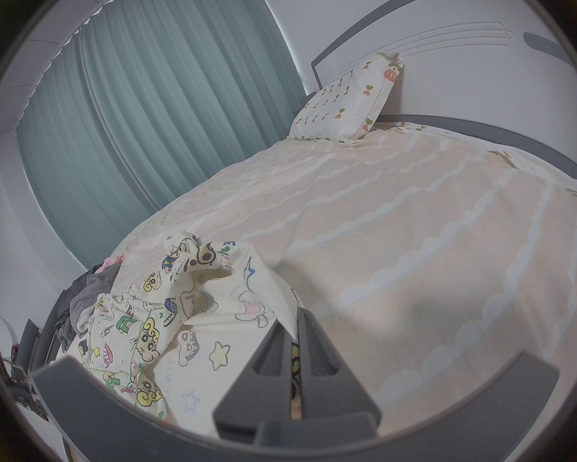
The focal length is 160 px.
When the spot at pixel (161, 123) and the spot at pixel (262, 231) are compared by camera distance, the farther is the spot at pixel (161, 123).
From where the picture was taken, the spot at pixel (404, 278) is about 0.11 meters away.
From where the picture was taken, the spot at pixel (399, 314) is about 0.10 meters away.
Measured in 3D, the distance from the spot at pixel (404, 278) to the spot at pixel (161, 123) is 1.68 meters.
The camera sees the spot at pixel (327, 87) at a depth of 0.71 meters.
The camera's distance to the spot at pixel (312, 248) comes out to 0.18 meters.
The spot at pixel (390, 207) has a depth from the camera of 0.18 meters.
